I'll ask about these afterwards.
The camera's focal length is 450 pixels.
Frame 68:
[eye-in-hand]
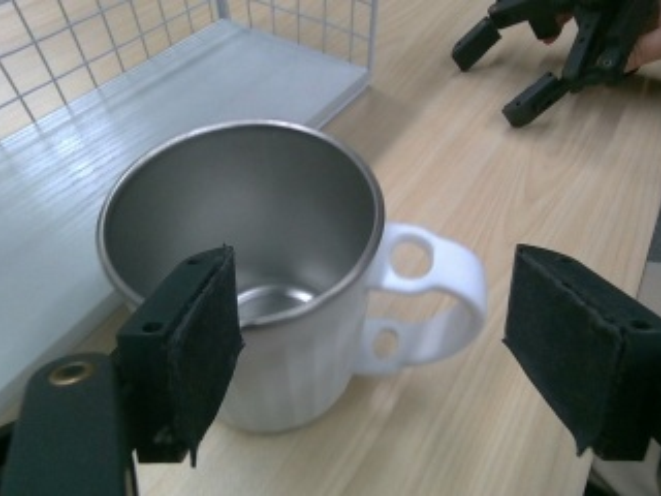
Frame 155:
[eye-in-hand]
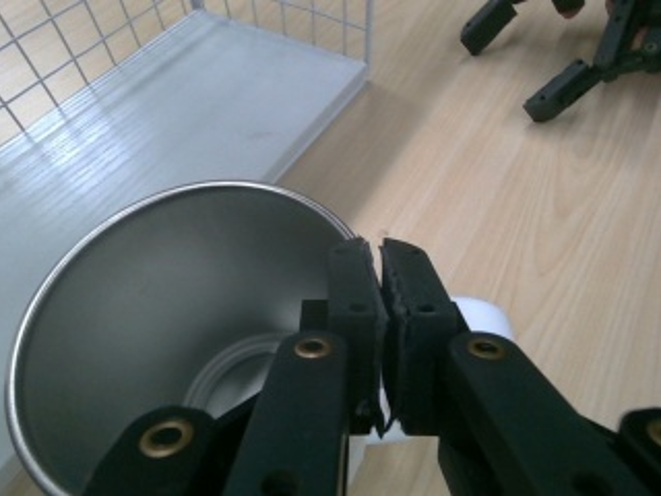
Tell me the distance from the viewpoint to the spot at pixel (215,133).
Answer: The camera is separated from the spot at pixel (215,133) by 26.8 cm.
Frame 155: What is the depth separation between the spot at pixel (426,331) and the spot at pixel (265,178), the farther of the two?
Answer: Relative to the spot at pixel (426,331), the spot at pixel (265,178) is further back by 17.0 cm.
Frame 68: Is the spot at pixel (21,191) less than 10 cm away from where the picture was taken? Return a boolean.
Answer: False
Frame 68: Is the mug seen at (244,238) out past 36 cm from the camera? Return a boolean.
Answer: False
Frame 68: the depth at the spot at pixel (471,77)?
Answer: The spot at pixel (471,77) has a depth from the camera of 37.6 cm.
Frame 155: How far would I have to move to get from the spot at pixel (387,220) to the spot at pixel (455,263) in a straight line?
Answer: Between the spot at pixel (387,220) and the spot at pixel (455,263), the distance is 4.4 cm.
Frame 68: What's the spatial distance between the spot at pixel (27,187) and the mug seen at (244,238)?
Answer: The spot at pixel (27,187) and the mug seen at (244,238) sit about 15.7 cm from each other.
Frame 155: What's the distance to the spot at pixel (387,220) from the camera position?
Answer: Measured from the camera, the spot at pixel (387,220) is 24.9 cm away.
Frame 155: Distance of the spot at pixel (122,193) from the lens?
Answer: The spot at pixel (122,193) appears at a camera distance of 24.3 cm.
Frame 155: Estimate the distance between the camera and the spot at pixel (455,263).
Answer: Looking through the camera, the spot at pixel (455,263) is about 23.3 cm away.
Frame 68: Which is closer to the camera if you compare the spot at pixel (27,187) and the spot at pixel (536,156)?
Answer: Of the spot at pixel (27,187) and the spot at pixel (536,156), the camera is closer to the spot at pixel (27,187).
